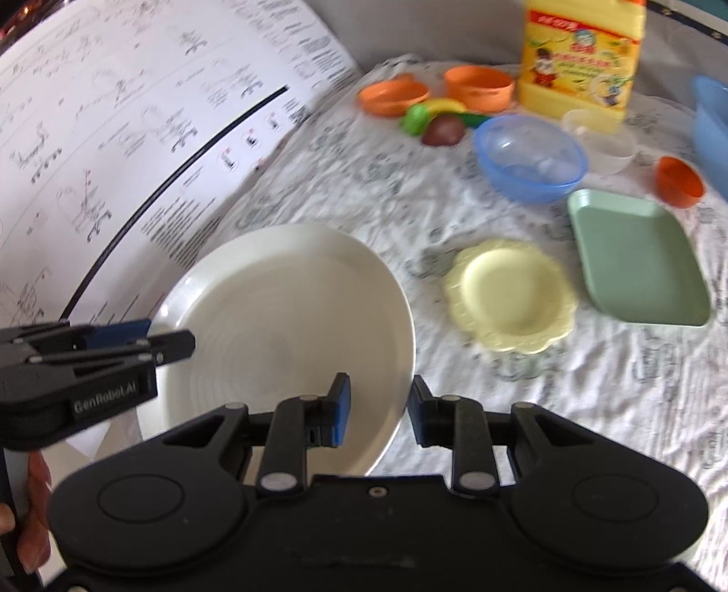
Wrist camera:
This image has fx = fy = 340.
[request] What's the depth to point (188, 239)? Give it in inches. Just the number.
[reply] 13.7
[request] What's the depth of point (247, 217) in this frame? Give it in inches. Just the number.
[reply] 12.9
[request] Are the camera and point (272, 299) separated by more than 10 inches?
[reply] No.
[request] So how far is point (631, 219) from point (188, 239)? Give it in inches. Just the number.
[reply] 18.8
